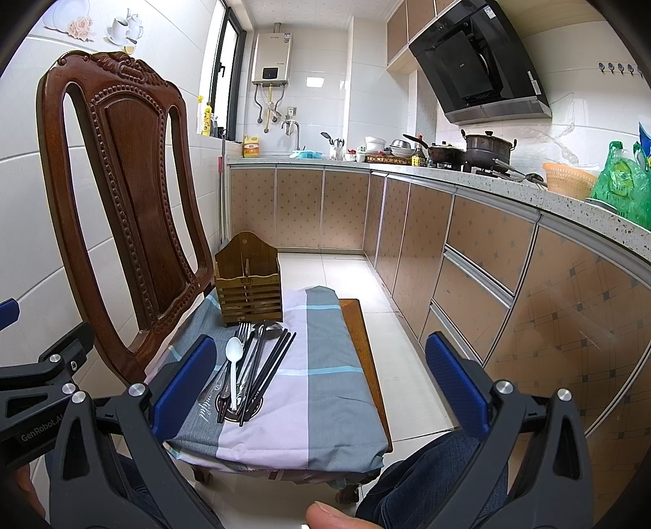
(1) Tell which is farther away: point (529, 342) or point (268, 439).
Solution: Point (529, 342)
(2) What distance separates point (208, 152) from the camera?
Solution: 1.34 meters
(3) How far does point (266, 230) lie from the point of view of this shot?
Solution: 2.04 meters
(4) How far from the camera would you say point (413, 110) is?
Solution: 1.72 meters
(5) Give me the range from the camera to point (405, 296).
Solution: 1.24 meters
